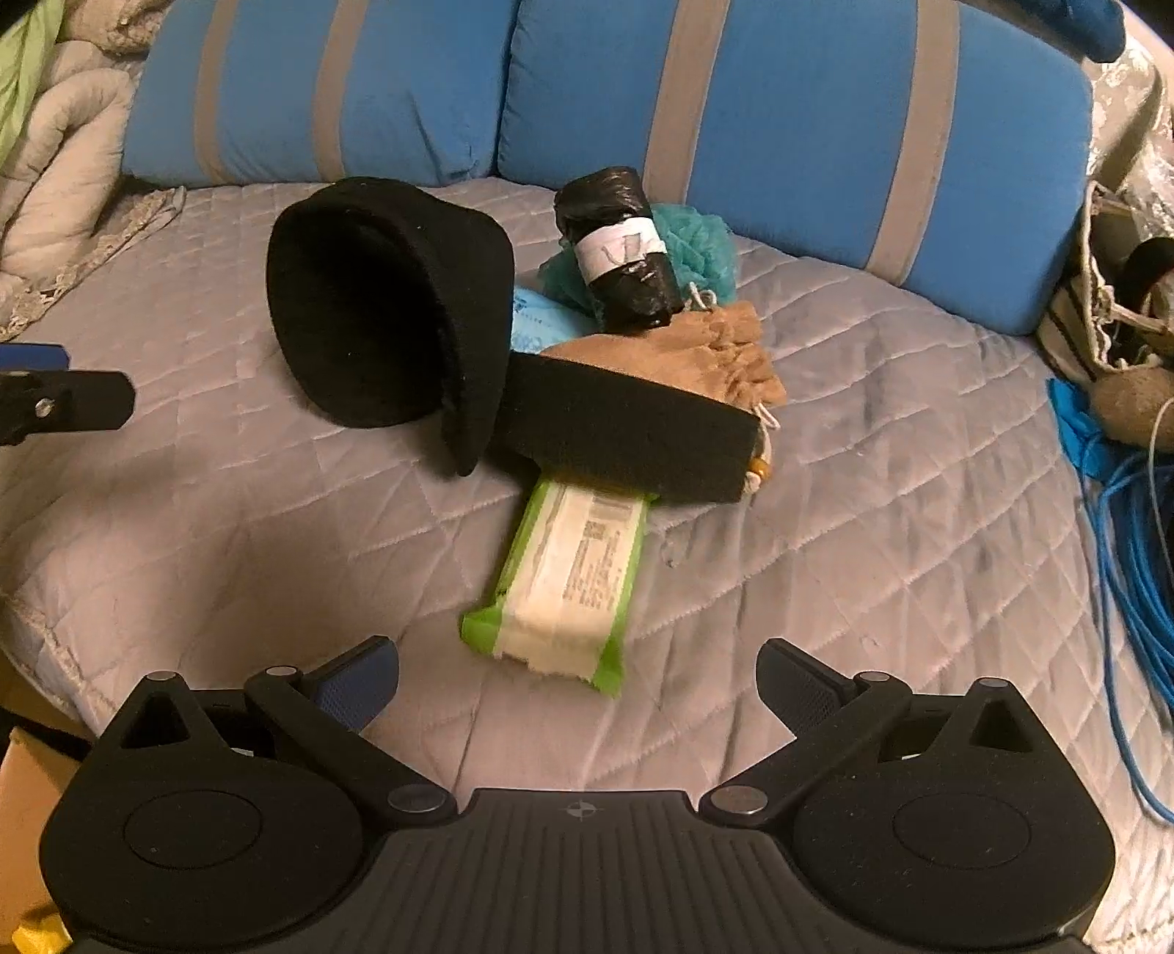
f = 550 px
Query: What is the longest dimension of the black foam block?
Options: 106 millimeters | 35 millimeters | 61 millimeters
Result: 106 millimeters
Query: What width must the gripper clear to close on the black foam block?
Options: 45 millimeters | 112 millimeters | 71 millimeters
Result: 45 millimeters
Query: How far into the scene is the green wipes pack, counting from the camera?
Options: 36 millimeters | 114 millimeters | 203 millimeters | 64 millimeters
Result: 203 millimeters
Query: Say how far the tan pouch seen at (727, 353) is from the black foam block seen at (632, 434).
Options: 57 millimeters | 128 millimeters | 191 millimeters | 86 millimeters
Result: 86 millimeters
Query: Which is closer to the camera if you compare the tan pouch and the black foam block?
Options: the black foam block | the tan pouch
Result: the black foam block
